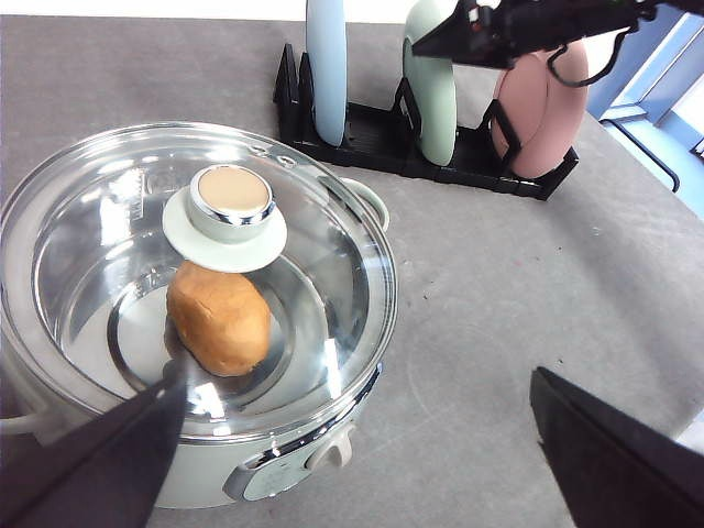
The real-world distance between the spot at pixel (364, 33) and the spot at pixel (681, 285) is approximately 66.7 cm.
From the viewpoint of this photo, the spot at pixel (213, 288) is 34.3 cm away.
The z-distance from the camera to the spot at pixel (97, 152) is 33.9 cm.
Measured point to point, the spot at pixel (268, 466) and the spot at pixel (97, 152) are 23.5 cm apart.
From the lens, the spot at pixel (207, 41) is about 72.0 cm away.
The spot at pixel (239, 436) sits 25.7 cm from the camera.
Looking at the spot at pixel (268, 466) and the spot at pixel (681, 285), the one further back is the spot at pixel (681, 285).
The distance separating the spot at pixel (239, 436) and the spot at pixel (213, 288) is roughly 11.9 cm.
